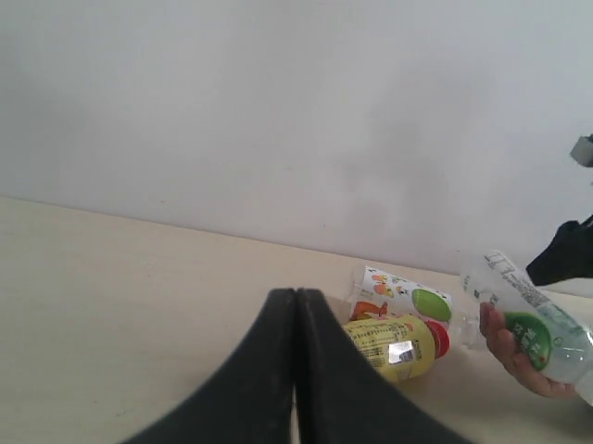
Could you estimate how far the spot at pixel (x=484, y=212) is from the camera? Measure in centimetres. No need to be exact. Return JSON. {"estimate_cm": 74}
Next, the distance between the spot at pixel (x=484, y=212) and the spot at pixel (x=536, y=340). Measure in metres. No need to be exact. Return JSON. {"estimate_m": 0.39}
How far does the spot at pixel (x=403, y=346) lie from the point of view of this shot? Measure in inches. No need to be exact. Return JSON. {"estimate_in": 18}
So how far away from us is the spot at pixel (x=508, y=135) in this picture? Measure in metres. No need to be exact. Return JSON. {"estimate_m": 0.68}
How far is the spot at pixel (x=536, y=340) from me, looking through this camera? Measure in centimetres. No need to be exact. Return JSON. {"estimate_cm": 38}
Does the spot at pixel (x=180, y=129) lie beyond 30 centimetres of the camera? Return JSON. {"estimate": true}
